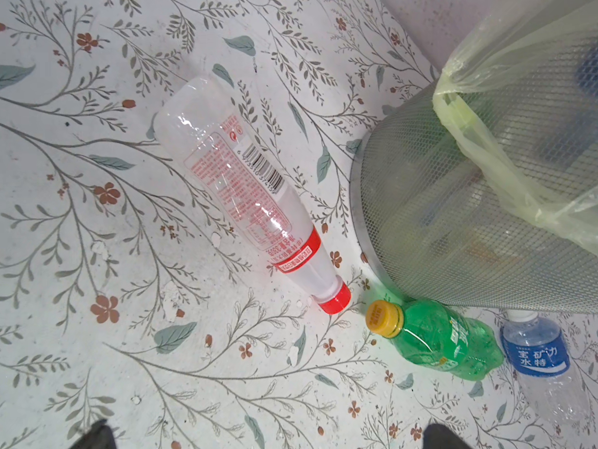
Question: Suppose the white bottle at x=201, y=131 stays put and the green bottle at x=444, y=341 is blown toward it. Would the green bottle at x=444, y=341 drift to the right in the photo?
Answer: no

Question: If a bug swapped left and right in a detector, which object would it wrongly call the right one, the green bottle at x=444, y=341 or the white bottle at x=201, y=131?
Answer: the white bottle

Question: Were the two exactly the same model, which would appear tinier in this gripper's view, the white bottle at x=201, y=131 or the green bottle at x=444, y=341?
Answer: the green bottle

